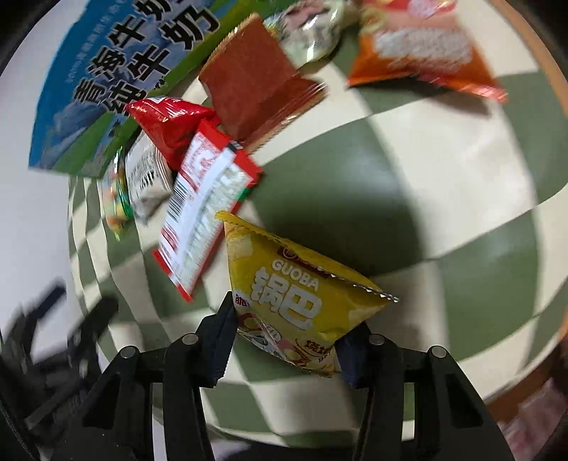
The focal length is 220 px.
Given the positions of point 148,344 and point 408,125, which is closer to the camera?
point 408,125

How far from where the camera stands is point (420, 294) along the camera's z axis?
93 millimetres

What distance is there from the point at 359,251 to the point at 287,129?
3.06 inches

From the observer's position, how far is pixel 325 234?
0.367ft

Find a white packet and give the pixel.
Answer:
(146, 174)

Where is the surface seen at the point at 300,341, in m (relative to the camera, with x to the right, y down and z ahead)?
(0.008, 0.042, 0.085)

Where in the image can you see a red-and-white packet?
(206,220)

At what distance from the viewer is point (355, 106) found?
0.100 meters

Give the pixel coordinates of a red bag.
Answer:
(167, 124)

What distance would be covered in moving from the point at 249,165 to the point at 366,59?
9.1 cm

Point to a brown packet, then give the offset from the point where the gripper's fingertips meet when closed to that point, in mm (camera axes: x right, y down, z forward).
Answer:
(252,82), offset (-20, -134, -18)

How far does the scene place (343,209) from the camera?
0.353ft

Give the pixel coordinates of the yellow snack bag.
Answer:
(298,294)

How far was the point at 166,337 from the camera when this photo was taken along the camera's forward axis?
0.596 feet

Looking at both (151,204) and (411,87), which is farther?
(151,204)

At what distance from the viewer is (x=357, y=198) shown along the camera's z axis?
0.105 metres

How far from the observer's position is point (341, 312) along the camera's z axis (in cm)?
7.6

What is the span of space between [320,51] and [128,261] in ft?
0.840

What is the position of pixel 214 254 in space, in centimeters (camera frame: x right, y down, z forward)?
(-4.6, 1.0, 14.6)

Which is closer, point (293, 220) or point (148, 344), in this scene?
point (293, 220)

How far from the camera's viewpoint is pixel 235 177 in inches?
4.98

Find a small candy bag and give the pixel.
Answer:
(115, 199)

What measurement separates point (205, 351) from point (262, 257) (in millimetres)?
43
